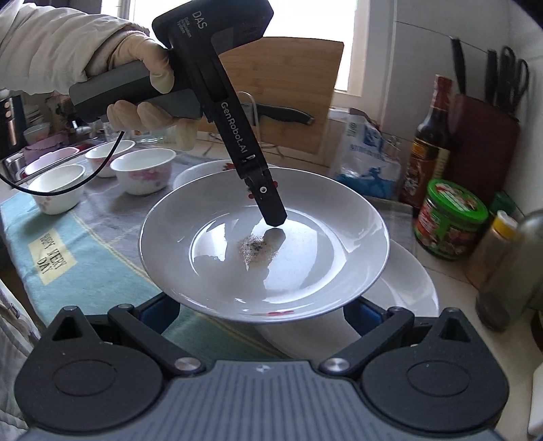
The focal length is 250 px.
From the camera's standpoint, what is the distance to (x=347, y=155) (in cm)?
42.4

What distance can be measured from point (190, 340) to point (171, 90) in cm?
20.7

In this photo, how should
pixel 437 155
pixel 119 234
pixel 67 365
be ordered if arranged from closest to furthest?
pixel 67 365, pixel 119 234, pixel 437 155

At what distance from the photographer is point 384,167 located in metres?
0.389

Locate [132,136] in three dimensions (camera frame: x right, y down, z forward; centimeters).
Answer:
(-38.1, -28.1, 64.2)

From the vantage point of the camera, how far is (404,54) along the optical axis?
1.125 feet

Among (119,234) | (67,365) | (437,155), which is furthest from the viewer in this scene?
(437,155)

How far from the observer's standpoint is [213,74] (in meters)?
0.140

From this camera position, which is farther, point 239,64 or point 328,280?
point 239,64

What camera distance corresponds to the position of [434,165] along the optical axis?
1.052 feet

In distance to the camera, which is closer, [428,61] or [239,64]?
[428,61]

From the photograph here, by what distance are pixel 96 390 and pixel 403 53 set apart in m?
0.582

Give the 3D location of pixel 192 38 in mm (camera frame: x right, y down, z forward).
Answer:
(-47, -130, 129)

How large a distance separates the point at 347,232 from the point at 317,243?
2.5 cm

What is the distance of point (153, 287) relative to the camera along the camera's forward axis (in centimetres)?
22.3

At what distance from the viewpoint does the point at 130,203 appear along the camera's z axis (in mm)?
347

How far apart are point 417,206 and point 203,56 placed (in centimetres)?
38.4

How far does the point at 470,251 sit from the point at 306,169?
0.355 metres

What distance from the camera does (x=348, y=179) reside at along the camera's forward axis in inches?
16.18

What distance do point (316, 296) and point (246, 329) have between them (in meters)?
0.082

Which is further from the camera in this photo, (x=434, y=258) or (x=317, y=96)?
(x=317, y=96)

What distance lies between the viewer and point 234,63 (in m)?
0.489

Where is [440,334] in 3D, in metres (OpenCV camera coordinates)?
(0.060, 0.035, 0.063)
